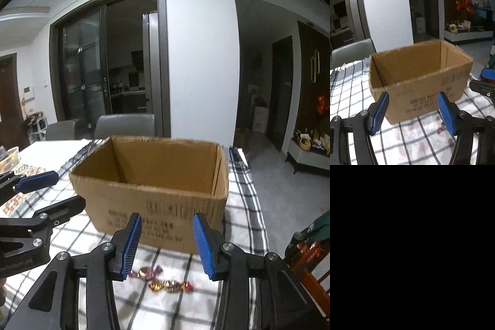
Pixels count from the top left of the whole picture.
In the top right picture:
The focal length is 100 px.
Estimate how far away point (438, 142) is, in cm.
19.4
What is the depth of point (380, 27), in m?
1.218
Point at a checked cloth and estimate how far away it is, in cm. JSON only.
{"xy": [346, 87], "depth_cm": 38.8}
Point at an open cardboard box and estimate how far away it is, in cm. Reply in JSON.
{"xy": [422, 78], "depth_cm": 17.5}
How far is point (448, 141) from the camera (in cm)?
19.0
